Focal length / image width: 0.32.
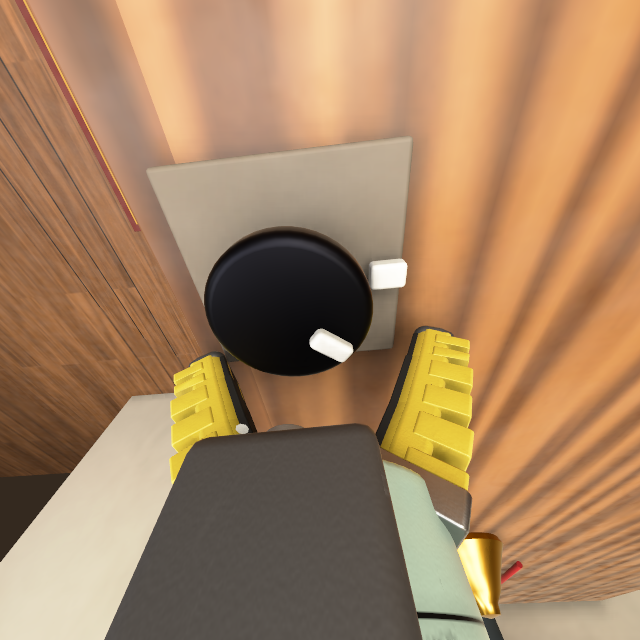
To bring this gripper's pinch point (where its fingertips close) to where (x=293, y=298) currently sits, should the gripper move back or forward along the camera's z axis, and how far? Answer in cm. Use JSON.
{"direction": "back", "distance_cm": 5.1}

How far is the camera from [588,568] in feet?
1.659

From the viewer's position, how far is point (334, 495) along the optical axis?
1.17 inches

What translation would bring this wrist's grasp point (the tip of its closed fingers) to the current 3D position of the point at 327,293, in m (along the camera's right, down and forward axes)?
(0.002, -0.033, -0.052)

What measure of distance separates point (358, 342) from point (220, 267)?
0.054 meters

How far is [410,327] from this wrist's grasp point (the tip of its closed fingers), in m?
0.060

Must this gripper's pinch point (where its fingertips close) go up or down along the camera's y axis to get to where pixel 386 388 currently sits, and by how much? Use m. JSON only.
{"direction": "down", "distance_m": 0.026}

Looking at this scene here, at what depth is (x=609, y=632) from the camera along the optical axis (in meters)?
0.716

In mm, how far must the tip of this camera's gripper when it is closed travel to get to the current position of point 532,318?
129

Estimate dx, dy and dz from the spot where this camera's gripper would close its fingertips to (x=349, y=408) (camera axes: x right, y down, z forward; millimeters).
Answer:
(23, 45, 56)

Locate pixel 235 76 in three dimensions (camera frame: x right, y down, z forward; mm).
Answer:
(-29, -84, 81)

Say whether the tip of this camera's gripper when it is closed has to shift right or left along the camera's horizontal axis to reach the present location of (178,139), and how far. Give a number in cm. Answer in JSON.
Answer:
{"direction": "left", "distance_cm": 5.4}

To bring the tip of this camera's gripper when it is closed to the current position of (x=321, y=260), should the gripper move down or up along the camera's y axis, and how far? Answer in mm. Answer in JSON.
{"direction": "up", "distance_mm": 42}

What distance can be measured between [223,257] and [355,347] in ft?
0.180

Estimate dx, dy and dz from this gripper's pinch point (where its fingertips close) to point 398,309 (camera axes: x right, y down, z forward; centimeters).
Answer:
(4.5, -3.1, 0.6)

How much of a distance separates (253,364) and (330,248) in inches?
2.14

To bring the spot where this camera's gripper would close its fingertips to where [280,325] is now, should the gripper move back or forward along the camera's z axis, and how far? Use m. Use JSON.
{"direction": "back", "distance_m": 0.045}

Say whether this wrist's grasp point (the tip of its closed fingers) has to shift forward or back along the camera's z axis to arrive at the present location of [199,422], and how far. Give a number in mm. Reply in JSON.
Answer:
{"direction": "back", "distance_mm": 41}

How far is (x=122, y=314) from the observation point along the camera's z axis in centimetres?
132.5

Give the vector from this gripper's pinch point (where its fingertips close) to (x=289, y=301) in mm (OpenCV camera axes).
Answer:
(-10, -31, -51)
